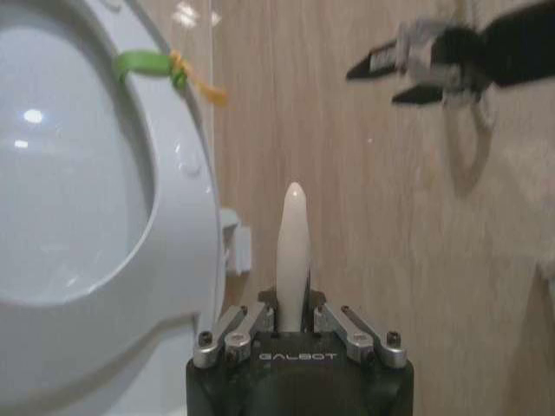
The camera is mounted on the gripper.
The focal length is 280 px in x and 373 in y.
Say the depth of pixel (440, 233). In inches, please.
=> 19.7
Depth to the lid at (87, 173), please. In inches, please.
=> 14.0
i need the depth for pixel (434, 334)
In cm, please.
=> 50.0
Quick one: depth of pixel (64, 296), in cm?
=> 25.6
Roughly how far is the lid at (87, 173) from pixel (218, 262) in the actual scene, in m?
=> 0.185
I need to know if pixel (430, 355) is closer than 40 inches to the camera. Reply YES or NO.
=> YES
